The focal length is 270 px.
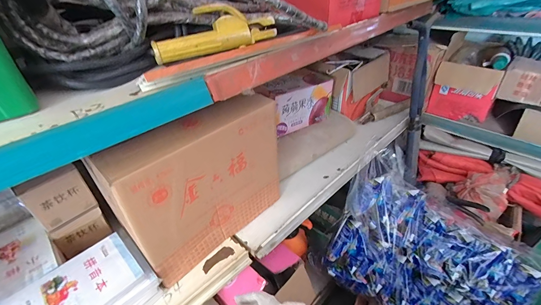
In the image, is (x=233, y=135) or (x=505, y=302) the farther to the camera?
(x=505, y=302)

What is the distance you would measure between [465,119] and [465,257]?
61.7 centimetres

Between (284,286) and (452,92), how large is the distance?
3.249ft

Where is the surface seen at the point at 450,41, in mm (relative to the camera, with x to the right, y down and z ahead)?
(690, -427, 1018)

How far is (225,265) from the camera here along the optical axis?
55.7cm

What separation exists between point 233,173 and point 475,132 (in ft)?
3.45

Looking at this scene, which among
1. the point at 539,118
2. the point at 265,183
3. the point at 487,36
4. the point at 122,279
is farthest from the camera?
the point at 487,36

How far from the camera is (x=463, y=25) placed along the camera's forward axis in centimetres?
96.1

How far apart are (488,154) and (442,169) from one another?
0.536ft

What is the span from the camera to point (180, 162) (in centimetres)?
43.9

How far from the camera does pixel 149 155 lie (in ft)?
1.41

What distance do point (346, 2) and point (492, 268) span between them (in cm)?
79.2

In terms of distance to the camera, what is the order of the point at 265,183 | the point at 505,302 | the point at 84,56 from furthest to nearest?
1. the point at 505,302
2. the point at 265,183
3. the point at 84,56

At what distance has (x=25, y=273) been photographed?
0.48 metres

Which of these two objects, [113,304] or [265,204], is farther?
[265,204]

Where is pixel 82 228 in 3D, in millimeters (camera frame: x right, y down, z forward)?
(-408, 166, 576)

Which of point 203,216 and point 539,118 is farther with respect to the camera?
point 539,118

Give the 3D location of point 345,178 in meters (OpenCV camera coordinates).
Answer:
(0.218, 0.076, 0.765)

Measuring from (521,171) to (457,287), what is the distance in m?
0.53

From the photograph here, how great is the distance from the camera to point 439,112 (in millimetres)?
1142

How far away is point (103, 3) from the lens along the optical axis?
0.38 meters

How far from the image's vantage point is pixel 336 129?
93.4 centimetres

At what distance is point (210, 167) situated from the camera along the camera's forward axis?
491 mm
